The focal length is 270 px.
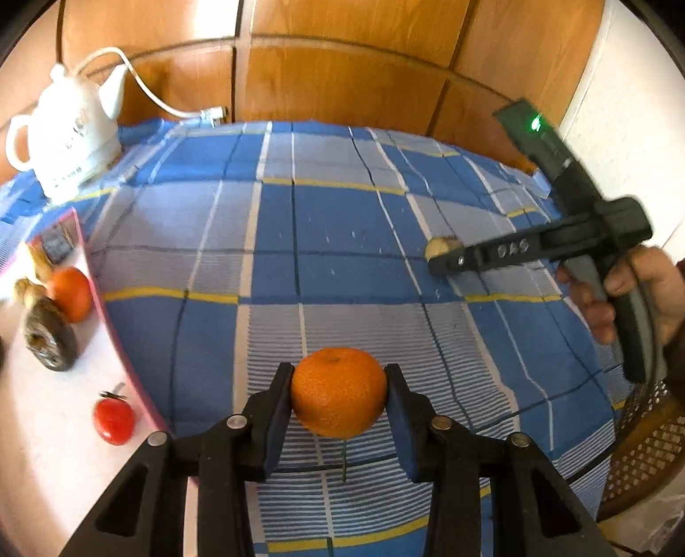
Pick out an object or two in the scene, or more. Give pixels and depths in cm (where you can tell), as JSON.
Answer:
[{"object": "pink-rimmed tray", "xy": [116, 350], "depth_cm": 10.0}, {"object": "small tomato", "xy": [114, 421]}, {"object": "tangerine", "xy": [338, 398], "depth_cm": 9.3}, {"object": "wooden wall", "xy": [340, 70], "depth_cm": 37.6}, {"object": "white kettle", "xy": [68, 132]}, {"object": "blue checked cloth", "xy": [340, 238], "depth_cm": 23.7}]

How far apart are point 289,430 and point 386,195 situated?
0.26 metres

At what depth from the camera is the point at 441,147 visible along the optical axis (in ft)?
1.48

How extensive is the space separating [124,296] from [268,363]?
11.9 cm

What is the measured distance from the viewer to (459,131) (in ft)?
1.64

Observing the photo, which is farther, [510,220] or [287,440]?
[510,220]

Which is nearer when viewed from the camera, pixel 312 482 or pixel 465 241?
pixel 312 482

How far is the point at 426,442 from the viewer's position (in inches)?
2.64

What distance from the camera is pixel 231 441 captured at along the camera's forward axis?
63 millimetres

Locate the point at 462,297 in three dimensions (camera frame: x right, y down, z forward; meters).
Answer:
(0.104, 0.015, 0.219)

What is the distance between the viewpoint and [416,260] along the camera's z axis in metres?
0.24

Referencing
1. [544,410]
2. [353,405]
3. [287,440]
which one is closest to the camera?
[353,405]

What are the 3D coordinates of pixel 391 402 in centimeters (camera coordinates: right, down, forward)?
(1.9, 4.7, 9.5)

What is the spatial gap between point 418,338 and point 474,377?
5.2 centimetres

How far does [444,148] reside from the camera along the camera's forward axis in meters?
0.45

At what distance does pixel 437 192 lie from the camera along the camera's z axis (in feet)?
1.11

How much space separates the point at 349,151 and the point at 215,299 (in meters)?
0.29

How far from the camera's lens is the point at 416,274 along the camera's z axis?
0.742 ft
